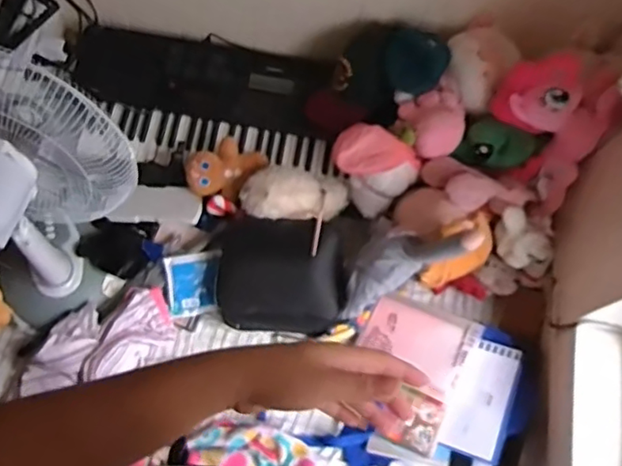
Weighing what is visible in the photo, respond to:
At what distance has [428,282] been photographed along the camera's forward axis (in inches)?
50.39

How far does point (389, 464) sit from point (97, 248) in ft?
2.534

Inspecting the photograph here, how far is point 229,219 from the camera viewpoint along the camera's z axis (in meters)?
1.315

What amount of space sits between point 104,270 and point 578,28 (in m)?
1.085

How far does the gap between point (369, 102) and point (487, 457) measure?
771mm

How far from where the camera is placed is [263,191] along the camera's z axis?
48.41 inches

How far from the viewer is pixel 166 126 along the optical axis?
1402 millimetres

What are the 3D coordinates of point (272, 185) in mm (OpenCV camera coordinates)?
(-84, -96, 1239)

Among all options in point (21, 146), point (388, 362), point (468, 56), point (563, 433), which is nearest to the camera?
point (388, 362)

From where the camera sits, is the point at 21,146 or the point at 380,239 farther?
the point at 380,239

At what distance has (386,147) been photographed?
1.228m

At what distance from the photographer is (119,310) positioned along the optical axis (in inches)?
47.37

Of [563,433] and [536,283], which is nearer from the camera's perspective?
[563,433]

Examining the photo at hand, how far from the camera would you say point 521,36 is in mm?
1271

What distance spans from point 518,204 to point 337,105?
0.436 meters

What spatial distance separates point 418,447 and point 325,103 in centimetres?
75.6

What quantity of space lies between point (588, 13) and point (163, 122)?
915 millimetres

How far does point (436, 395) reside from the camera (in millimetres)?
1207

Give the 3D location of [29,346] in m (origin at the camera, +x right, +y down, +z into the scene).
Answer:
(-0.603, 0.244, 1.208)

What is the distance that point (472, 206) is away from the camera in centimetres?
121.2

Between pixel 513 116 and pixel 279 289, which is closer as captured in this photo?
pixel 513 116

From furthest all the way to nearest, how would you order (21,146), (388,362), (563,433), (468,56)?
(468,56), (563,433), (21,146), (388,362)

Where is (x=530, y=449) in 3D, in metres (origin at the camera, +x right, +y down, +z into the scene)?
(0.448, 0.450, 1.235)
